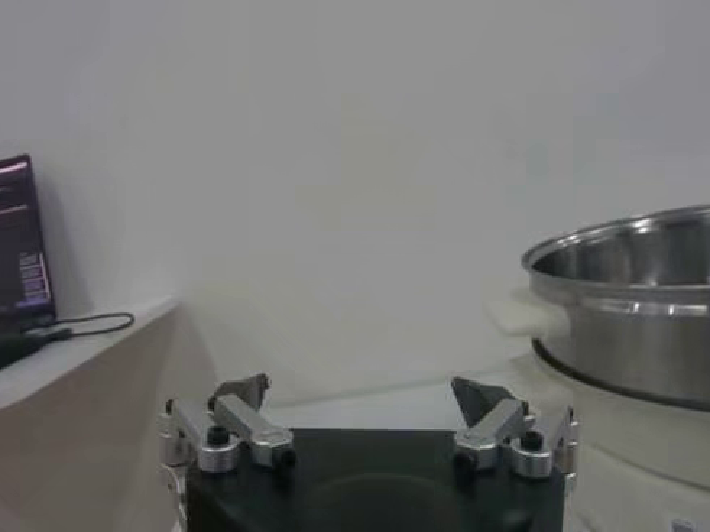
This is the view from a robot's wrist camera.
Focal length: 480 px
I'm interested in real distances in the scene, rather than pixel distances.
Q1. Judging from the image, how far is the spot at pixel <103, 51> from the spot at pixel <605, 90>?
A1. Around 73.1 cm.

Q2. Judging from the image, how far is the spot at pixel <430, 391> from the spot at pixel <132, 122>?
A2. Around 61.2 cm.

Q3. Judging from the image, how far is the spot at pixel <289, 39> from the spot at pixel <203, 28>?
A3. Around 13.4 cm.

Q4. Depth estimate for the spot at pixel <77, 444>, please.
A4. Estimated at 80.9 cm.

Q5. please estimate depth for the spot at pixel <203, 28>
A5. It's about 69.6 cm away.

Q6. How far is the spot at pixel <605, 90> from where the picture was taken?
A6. The camera is 63.5 cm from the spot at pixel <605, 90>.

